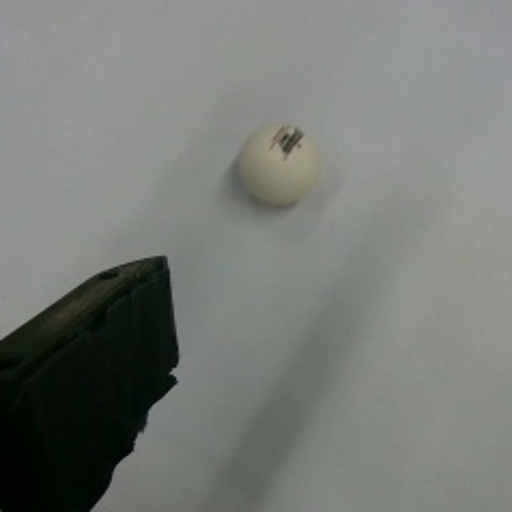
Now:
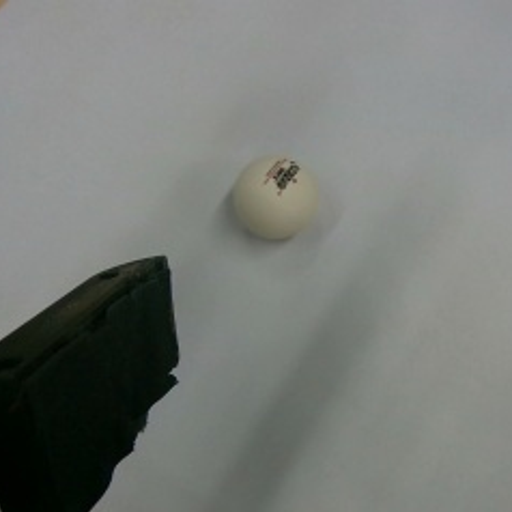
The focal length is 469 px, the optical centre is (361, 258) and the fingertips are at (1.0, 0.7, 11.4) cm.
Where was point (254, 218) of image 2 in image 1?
[260, 183]
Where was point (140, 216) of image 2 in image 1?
[146, 188]
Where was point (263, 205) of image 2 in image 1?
[268, 170]
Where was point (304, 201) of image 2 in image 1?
[307, 167]
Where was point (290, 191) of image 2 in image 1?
[294, 156]
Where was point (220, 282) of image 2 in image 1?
[226, 251]
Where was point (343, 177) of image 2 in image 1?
[343, 146]
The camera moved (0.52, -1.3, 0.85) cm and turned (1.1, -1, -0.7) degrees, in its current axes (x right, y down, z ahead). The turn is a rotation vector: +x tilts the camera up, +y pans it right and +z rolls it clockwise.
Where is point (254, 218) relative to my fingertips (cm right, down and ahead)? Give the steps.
Match in image 1: (260, 183)
Lens distortion: small
Corrected for the turn = (260, 183) rotated by (-1.1, 1, 0.7) degrees = (270, 191)
Parallax in y = 191 − 218 = -27 px
Pixels from centre = 191 − 258 = -67 px
Depth = (focal length × move down − pixels from centre × move ahead) ÷ parallax = (469 × (-1.3) − (-67) × 0.85) ÷ (-27) = (-609.7 − (-56.95)) ÷ (-27) = -552.75 ÷ (-27) = 20.5 cm
Right of the camera = (x − centre x) × depth ÷ focal length = (254 − 361) × 20.5 ÷ 469 = -4.7 cm
Down from the camera = (y − centre y) × depth ÷ focal length = (218 − 258) × 20.5 ÷ 469 = -1.7 cm
Offset = (right, down, depth) − fingertips = (-4.7, -1.7, 20.5) − (1.0, 0.7, 11.4) = (-5.7, -2.4, 9.1) cm
Between the fingers? no
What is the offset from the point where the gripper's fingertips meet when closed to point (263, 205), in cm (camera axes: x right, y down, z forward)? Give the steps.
Match in image 1: (268, 170)
Lens distortion: small
Corrected for the turn = (268, 170) rotated by (-1.1, 1, 0.7) degrees = (278, 178)
Parallax in y = 178 − 205 = -27 px
Pixels from centre = 178 − 258 = -80 px
Depth = (focal length × move down − pixels from centre × move ahead) ÷ parallax = (469 × (-1.3) − (-80) × 0.85) ÷ (-27) = (-609.7 − (-68)) ÷ (-27) = -541.7 ÷ (-27) = 20.1 cm
Right of the camera = (x − centre x) × depth ÷ focal length = (263 − 361) × 20.1 ÷ 469 = -4.2 cm
Down from the camera = (y − centre y) × depth ÷ focal length = (205 − 258) × 20.1 ÷ 469 = -2.3 cm
Offset = (right, down, depth) − fingertips = (-4.2, -2.3, 20.1) − (1.0, 0.7, 11.4) = (-5.2, -3.0, 8.7) cm
Between the fingers? no
